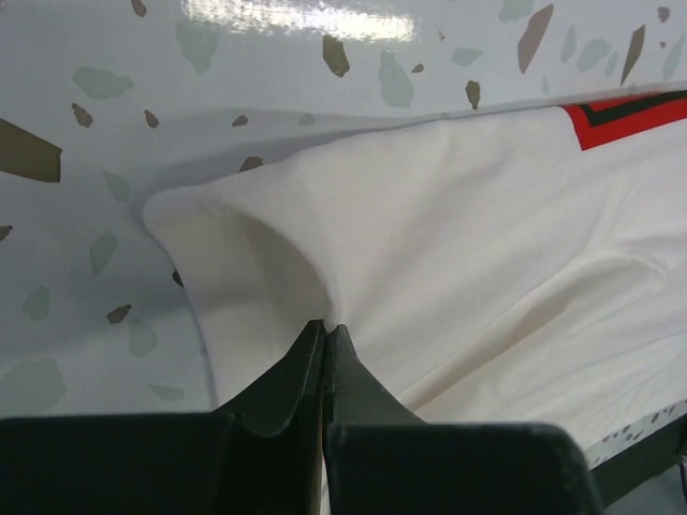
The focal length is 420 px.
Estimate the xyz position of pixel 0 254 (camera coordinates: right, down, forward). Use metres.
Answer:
(-0.102, -0.002, 0.120)

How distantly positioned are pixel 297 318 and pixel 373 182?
64 millimetres

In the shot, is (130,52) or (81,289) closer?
(130,52)

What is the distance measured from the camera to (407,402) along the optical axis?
24.3cm

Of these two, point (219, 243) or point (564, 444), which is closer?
point (564, 444)

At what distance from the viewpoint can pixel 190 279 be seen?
151 mm

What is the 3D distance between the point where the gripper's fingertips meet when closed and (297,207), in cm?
4.6

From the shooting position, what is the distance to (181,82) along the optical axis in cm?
12.3

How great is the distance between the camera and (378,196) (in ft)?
0.562

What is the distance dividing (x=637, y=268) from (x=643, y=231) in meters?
0.027

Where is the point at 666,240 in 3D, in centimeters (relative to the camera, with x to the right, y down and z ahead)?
(22.8, -1.5, 29.9)

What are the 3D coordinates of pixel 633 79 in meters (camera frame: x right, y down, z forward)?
(0.150, -0.096, 0.218)

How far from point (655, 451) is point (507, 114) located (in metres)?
0.604

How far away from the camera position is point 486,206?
0.659 ft

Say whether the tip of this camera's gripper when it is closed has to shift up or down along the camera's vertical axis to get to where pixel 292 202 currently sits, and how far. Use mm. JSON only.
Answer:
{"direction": "up", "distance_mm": 46}

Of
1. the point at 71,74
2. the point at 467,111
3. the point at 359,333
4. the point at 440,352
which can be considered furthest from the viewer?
the point at 440,352

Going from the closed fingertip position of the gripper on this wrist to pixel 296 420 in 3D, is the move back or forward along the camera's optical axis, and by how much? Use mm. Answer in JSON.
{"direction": "back", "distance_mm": 80}

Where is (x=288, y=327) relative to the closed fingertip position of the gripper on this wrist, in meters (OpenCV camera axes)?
(-0.018, 0.004, 0.030)

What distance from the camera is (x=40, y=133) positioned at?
0.112 metres

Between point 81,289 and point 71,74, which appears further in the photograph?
point 81,289

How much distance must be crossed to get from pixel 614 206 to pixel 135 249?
25.8 cm

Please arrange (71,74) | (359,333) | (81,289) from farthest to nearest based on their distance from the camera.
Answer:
(359,333) > (81,289) > (71,74)

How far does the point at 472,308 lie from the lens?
22.8 cm

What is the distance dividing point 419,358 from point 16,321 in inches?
6.91

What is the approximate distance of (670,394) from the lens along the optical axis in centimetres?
48.2

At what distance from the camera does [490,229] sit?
0.209m

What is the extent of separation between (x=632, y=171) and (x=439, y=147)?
14.5cm
